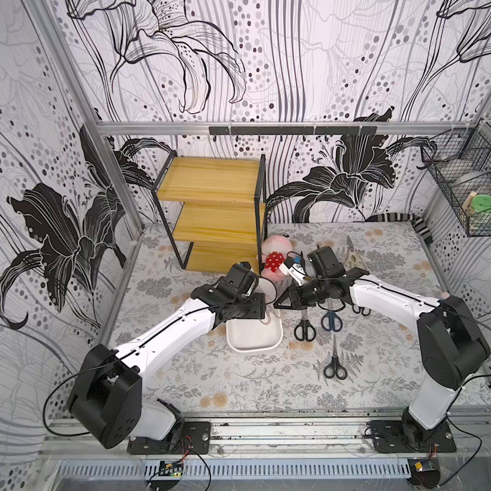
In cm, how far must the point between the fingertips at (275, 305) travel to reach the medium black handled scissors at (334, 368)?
25.0
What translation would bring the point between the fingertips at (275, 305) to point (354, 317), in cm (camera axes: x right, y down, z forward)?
26.2, 5.8, 11.6
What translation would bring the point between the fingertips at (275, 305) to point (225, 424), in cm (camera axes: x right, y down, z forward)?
-13.3, 29.8, -6.7
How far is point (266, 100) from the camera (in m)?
0.90
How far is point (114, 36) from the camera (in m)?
0.76
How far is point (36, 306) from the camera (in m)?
0.73
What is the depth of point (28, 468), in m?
0.72
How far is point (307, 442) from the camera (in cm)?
74.9
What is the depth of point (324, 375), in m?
0.85
